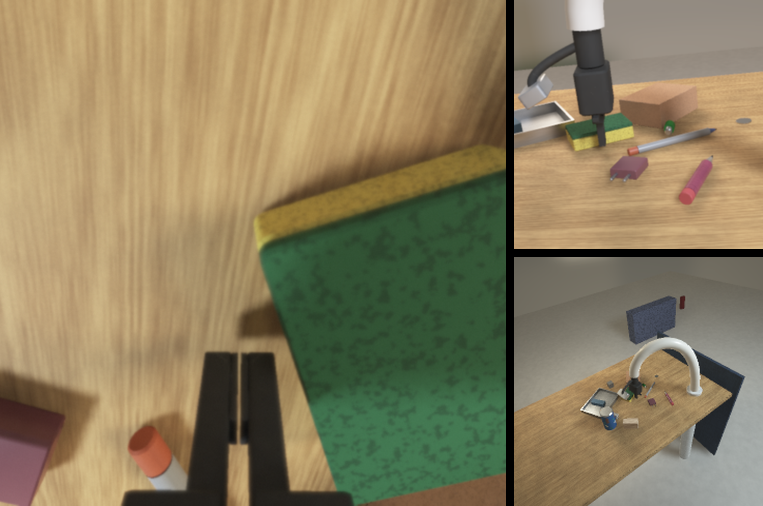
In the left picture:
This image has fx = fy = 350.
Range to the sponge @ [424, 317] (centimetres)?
8.5cm.
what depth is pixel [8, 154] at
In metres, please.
0.088m.
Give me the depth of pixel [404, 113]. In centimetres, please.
9.0cm.
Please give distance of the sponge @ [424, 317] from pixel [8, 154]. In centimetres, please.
11.1cm.
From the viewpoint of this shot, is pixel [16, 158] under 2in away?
No.
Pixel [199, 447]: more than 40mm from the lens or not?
Yes.
